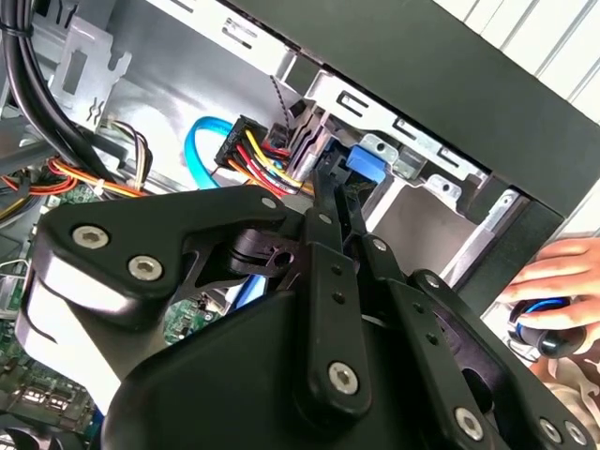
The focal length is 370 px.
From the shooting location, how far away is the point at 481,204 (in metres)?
0.16

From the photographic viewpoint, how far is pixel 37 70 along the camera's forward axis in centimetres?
16.5

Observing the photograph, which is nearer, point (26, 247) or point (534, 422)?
point (534, 422)

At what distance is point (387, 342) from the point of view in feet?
0.29

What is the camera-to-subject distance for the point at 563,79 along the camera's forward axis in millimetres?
308

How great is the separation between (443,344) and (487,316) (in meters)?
0.36

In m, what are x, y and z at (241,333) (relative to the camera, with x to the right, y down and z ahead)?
(-0.011, 0.022, 0.072)

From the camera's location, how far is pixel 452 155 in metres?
0.15

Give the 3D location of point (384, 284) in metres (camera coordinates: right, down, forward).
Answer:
(0.024, 0.017, 0.105)

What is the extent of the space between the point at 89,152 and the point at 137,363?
18.4cm

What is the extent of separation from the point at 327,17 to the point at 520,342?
39.0 cm

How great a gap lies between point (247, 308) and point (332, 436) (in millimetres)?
30

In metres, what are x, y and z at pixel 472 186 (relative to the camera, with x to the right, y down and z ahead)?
(0.074, -0.016, 0.158)

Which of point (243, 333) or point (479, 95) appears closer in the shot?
point (243, 333)

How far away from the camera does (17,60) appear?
158mm

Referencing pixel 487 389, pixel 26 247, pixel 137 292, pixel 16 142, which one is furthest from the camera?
pixel 26 247

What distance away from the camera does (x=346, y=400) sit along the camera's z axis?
6.1 cm

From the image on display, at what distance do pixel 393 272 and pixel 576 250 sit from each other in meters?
0.34

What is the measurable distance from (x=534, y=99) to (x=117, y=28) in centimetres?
27.6

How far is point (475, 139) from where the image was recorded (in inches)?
5.56

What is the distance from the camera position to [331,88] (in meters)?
0.14

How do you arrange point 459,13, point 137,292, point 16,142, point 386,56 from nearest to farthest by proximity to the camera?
point 137,292 → point 386,56 → point 16,142 → point 459,13

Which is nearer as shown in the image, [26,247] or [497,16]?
[497,16]
